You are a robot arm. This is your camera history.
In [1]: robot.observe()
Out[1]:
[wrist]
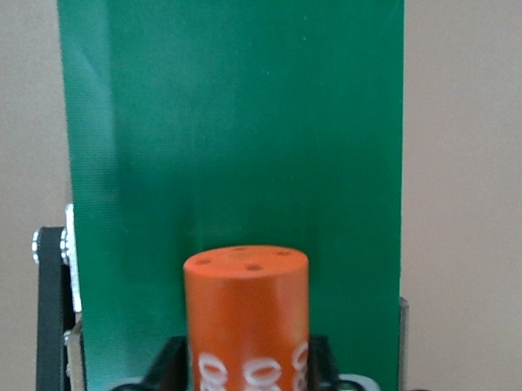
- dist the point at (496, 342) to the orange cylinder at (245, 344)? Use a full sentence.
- A string stretched from the point at (496, 342) to the orange cylinder at (245, 344) would measure 25.5 centimetres.
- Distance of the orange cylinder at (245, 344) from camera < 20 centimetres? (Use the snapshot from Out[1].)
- Yes
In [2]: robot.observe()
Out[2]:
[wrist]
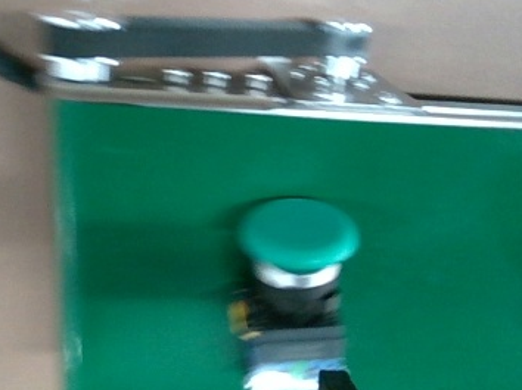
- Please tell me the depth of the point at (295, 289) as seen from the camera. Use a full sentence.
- Seen from the camera, the point at (295, 289) lies at a depth of 21.7 centimetres.
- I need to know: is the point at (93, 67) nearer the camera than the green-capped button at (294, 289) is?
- Yes
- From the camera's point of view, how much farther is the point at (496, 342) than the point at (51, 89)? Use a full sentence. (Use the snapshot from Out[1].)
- With the point at (51, 89) set to zero depth, the point at (496, 342) sits at 6.2 centimetres.
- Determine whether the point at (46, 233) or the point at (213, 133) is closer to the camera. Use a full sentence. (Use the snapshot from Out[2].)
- The nearer to the camera, of the point at (46, 233) and the point at (213, 133), is the point at (213, 133).
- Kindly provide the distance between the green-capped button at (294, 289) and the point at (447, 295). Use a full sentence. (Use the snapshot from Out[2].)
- Between the green-capped button at (294, 289) and the point at (447, 295), the distance is 7.1 centimetres.
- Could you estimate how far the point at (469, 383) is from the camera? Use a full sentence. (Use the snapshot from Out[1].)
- Seen from the camera, the point at (469, 383) lies at a depth of 28.4 centimetres.
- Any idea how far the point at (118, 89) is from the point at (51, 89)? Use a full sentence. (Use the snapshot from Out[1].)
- Measured point to point, the point at (118, 89) and the point at (51, 89) are 8.7 centimetres apart.
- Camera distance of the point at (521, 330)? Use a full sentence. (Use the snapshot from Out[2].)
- The point at (521, 330) has a depth from the camera of 26.1 centimetres.
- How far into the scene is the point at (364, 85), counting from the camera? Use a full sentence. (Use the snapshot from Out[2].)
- The distance from the camera to the point at (364, 85) comes out to 23.2 centimetres.
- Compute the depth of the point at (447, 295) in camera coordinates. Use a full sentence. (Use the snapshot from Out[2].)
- From the lens, the point at (447, 295) is about 24.7 centimetres away.
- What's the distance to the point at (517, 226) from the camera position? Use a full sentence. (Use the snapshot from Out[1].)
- The picture puts the point at (517, 226) at a depth of 28.1 centimetres.
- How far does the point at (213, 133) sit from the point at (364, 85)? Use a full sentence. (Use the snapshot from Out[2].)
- Measured point to point, the point at (364, 85) and the point at (213, 133) are 6.9 centimetres apart.
